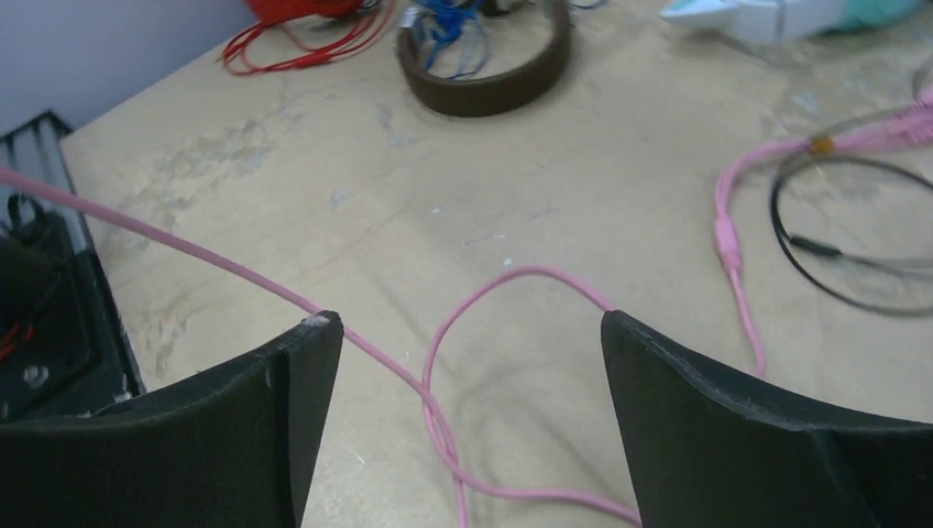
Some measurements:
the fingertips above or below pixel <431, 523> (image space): above
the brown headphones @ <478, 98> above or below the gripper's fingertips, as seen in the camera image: above
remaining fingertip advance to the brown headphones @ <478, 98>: 26 cm
